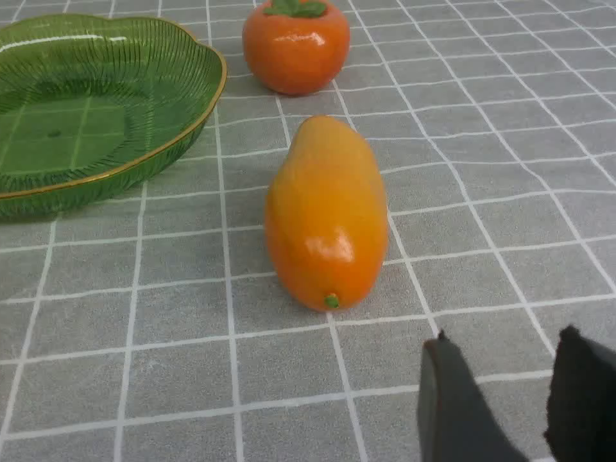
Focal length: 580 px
Compute the depth of the green plate @ (37, 115) in camera coordinates.
Answer:
433 millimetres
Compute the depth of the surface at (308, 185) in camera coordinates.
Answer:
271 millimetres
Compute the depth of the surface at (559, 87) in camera coordinates.
Answer:
472 millimetres
Compute the depth of the surface at (54, 375) in camera coordinates.
Answer:
258 millimetres
Compute the depth of the surface at (249, 399) in camera coordinates.
Answer:
250 millimetres
Compute the depth of the surface at (8, 36) in camera coordinates.
Answer:
461 millimetres
